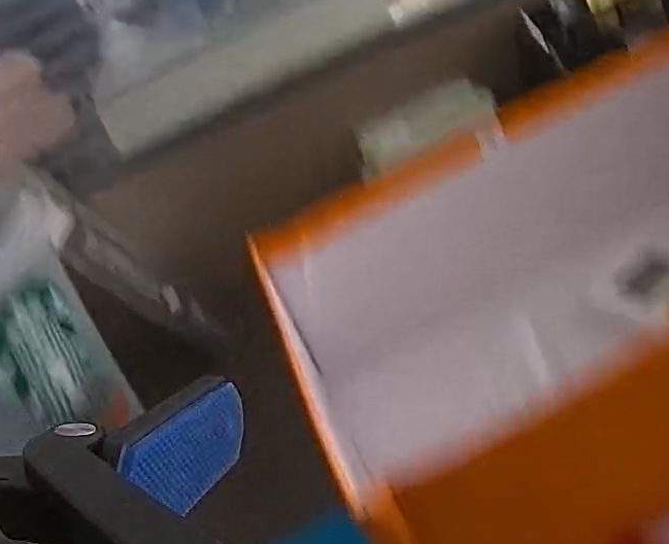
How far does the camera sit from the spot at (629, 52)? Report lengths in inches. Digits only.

18

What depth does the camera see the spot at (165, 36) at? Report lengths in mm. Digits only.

491

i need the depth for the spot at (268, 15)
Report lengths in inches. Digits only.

20

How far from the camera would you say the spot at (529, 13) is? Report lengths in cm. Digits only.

53

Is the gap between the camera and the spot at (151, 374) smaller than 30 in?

Yes

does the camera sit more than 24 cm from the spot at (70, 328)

Yes

